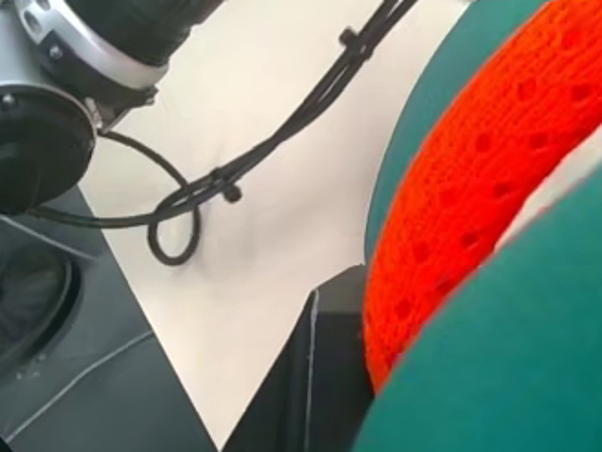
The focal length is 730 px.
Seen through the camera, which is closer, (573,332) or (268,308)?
(573,332)

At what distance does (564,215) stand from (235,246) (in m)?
0.32

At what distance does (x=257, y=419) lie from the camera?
0.07m

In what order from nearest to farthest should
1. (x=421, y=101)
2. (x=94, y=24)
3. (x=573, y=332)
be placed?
1. (x=573, y=332)
2. (x=421, y=101)
3. (x=94, y=24)

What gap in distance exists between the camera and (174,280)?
0.38 meters

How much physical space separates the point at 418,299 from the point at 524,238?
0.01 m

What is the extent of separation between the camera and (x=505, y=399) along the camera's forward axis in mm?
54

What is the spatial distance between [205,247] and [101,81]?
4.83 inches

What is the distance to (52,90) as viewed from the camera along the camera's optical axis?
28.0 centimetres

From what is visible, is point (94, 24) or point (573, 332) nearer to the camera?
point (573, 332)

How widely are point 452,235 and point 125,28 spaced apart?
238 millimetres

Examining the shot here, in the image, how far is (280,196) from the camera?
0.39 meters

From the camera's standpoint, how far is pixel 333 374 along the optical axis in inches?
2.67

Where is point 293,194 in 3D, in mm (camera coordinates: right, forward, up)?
(-3, 380, 16)

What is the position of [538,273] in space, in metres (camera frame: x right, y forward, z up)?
(0.018, 0.055, -0.004)

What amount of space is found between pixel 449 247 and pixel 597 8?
23 millimetres

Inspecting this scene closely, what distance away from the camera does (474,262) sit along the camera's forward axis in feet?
0.21

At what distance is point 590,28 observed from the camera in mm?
58

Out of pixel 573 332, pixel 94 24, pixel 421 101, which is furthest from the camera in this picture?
pixel 94 24

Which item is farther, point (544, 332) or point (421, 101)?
point (421, 101)

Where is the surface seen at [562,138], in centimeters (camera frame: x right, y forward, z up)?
(2.3, 6.1, 0.8)

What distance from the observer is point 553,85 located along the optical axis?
0.06m

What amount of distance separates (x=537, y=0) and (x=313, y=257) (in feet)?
0.93
